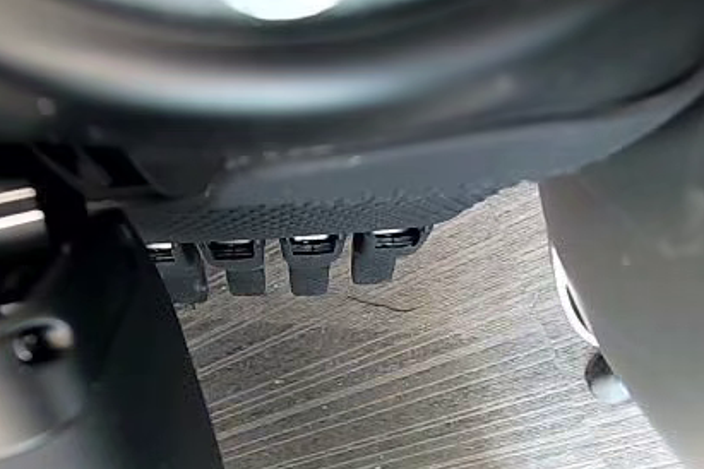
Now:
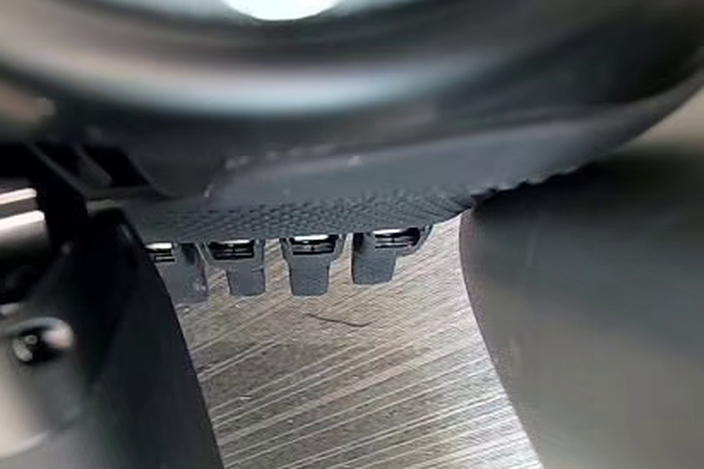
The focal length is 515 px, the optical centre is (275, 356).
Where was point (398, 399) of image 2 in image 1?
[440, 390]
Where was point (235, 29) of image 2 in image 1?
on the gripper
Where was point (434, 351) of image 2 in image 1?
[481, 341]
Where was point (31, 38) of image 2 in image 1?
on the gripper
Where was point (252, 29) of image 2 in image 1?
on the gripper
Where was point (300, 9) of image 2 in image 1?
on the gripper
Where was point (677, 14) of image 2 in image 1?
on the gripper
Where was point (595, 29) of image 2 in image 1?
on the gripper
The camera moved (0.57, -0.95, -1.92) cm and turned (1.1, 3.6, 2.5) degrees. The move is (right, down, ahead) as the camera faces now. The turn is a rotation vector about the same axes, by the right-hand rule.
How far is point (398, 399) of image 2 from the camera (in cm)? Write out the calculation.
In image 1: (440, 390)
Lens distortion: small
With the camera's turn undone = (440, 390) rotated by (-1.1, -3.6, -2.5) degrees = (407, 393)
Disparity in x = 407 - 398 = 9 px, too small to triangulate
Depth by eye: about 62.7 cm
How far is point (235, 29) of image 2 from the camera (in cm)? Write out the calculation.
In image 1: it moves with the camera, so can't triangulate
Depth by eye: about 4.3 cm
